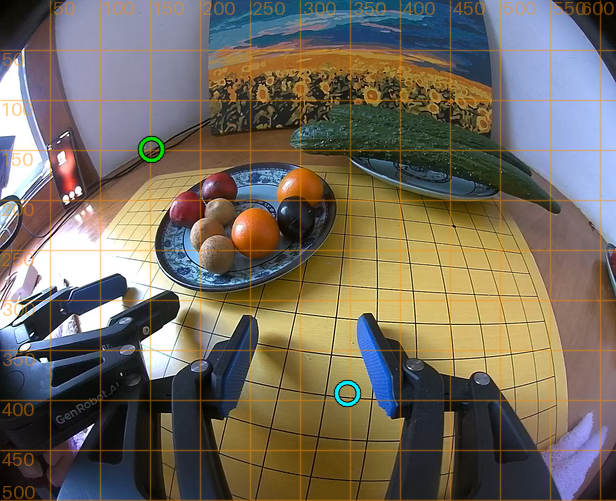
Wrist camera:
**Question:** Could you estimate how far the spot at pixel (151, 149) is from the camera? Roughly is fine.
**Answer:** 15 inches

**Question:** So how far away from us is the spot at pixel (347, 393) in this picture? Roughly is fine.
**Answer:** 4 inches

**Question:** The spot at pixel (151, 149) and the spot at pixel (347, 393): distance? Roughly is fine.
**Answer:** 22 inches

